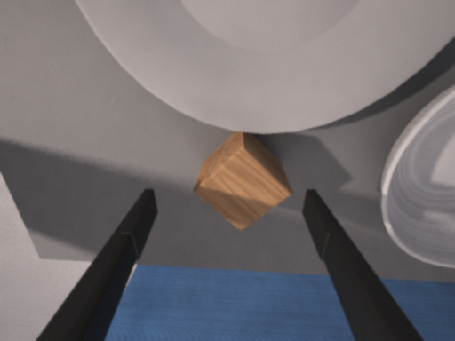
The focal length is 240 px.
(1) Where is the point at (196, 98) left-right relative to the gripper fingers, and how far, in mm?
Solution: Left 21 mm
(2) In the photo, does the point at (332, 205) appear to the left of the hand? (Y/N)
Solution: N
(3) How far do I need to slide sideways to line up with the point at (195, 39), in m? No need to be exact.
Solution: Left 0.02 m
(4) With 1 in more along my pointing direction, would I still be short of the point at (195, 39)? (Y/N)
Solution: Y
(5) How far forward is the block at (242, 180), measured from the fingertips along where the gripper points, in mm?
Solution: Roughly 12 mm
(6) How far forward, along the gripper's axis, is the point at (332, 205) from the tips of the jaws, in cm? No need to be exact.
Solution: Roughly 5 cm
